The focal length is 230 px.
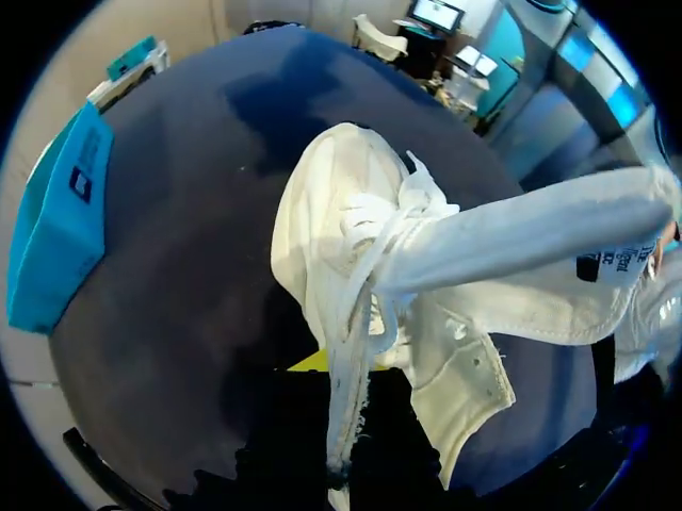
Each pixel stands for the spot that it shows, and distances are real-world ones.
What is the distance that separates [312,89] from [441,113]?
242mm

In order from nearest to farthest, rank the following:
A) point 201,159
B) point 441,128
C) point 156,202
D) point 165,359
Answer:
1. point 165,359
2. point 156,202
3. point 201,159
4. point 441,128

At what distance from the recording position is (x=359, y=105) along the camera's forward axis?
0.994ft

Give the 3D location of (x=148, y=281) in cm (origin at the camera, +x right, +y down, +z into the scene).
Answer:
(-22.3, 2.4, 19.4)

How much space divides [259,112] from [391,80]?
0.919 ft

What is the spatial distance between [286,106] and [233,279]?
0.900 feet

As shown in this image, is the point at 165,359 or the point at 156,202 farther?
the point at 156,202

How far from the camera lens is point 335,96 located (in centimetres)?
30.6

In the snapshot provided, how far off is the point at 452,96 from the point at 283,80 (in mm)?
1601

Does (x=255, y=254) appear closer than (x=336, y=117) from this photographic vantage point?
Yes

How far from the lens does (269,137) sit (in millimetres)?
265

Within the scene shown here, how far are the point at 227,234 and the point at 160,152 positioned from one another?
0.224 m

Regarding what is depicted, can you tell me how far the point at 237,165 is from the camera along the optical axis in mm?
248

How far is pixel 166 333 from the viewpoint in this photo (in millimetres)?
182

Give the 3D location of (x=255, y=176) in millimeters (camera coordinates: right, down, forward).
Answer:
(-101, -102, 245)

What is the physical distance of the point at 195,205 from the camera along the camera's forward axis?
0.227 m

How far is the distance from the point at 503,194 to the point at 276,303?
370 mm

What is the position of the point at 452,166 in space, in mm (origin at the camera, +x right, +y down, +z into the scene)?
(169, -141, 284)

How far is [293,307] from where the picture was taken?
0.682 ft

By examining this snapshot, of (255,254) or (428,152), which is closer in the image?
(255,254)

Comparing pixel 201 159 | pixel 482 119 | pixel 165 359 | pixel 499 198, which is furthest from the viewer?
pixel 482 119

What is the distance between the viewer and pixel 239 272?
21.1cm

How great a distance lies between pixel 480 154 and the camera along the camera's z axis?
30.5cm
